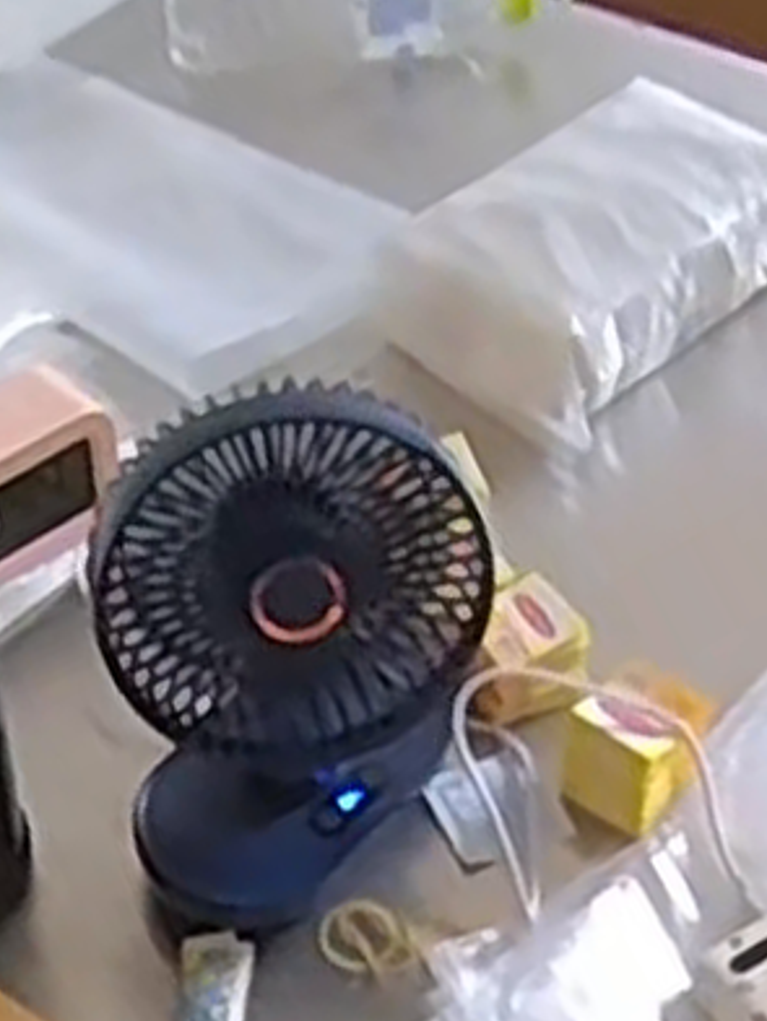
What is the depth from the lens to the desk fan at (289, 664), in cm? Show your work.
Edges: (282, 380), (282, 931)
Real size across the view ≈ 21.1 cm
Size in pixels = 931 - 380 = 551 px
Focal length ≈ 1970 px
Depth = focal length * real size / size in pixels = 1970 * 21.1 / 551 = 75.4 cm
